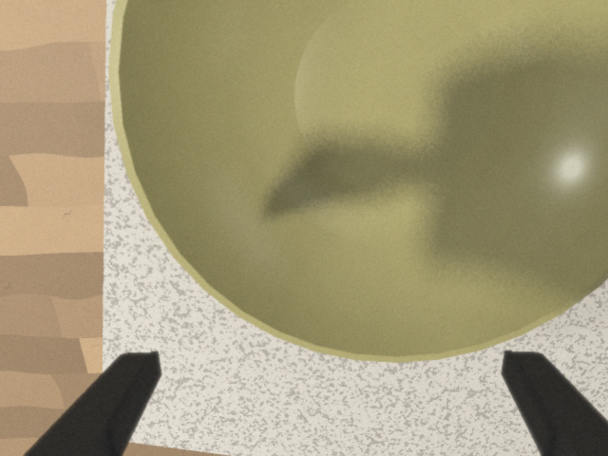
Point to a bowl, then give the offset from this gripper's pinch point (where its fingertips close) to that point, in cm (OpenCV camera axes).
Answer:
(408,156), offset (3.7, -6.3, 8.5)

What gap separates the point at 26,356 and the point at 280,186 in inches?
6.50

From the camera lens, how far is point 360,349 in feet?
0.634

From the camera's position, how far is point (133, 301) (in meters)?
0.245

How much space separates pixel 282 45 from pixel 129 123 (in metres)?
0.066

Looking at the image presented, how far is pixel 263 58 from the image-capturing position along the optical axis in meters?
0.190

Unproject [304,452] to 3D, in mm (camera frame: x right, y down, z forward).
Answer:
(0, 127, 282)

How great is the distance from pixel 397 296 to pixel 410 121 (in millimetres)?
73

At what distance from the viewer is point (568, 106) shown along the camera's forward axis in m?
0.184

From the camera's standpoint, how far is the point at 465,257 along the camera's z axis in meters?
0.206

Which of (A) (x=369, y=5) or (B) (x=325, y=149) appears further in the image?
(B) (x=325, y=149)

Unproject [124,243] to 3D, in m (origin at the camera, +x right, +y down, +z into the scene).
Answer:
(-0.082, 0.007, 0.233)

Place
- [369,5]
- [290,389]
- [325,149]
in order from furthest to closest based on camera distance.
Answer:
[290,389] > [325,149] > [369,5]

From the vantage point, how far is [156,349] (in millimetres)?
256

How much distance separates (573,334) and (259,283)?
16.3cm

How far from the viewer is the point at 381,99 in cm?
19.7

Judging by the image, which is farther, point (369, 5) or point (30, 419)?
point (30, 419)

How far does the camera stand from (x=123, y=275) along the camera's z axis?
239 millimetres
